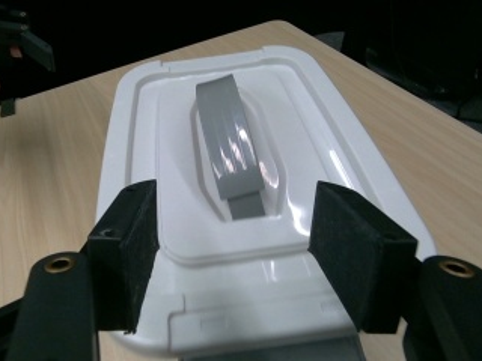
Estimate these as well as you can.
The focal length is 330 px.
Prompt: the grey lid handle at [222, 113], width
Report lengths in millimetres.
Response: approx. 25 millimetres

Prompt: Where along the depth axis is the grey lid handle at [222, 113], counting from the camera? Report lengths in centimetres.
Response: approx. 20.2 centimetres

